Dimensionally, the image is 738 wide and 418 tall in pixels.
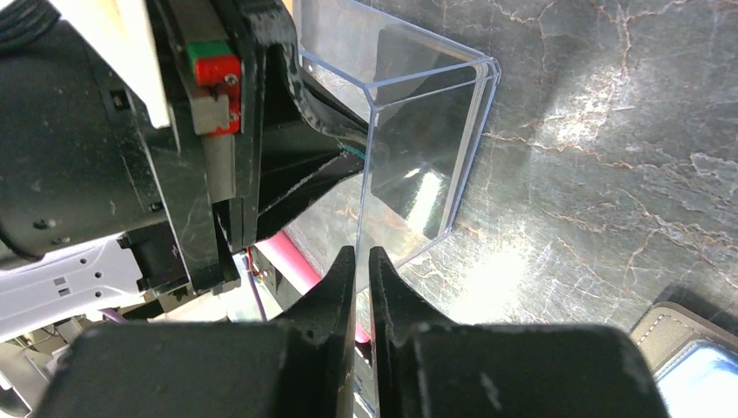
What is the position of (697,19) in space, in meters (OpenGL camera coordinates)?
(0.081, 0.047, -0.092)

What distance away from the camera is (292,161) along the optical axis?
14.5 centimetres

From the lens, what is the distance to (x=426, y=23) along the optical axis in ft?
0.51

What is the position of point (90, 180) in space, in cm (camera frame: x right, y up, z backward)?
(-6.3, 0.7, -8.5)

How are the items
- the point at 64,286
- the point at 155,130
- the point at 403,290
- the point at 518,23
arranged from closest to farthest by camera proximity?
the point at 155,130 < the point at 403,290 < the point at 518,23 < the point at 64,286

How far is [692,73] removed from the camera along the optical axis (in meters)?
0.10

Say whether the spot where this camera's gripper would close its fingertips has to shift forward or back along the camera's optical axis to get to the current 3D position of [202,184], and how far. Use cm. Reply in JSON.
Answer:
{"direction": "back", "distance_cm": 6.4}

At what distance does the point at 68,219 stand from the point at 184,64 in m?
0.05

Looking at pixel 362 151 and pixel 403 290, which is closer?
pixel 403 290

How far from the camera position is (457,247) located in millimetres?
191

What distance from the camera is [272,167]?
0.14 m

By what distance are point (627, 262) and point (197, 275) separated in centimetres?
14.3

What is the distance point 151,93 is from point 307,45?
0.18m

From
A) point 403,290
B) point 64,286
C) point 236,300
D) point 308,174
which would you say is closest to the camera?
point 403,290

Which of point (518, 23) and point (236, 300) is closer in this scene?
point (518, 23)

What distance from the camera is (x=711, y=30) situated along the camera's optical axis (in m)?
0.09

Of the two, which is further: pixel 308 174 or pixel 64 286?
pixel 64 286

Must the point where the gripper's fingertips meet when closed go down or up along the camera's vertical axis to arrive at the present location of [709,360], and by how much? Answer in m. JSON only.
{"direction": "down", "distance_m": 0.026}

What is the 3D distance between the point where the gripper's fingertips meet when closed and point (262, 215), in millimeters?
45

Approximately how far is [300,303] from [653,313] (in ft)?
0.37

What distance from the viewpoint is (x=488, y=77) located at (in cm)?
14.0

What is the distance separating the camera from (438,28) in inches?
6.00

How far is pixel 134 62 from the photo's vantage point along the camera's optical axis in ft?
0.22

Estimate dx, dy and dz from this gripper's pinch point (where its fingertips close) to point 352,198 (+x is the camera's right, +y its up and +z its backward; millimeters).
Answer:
(-9, 26, -109)

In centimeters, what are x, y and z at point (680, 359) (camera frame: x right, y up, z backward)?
(9.7, -4.6, -11.5)

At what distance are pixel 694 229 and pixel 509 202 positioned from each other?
0.199 ft

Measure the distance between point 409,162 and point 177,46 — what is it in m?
0.10
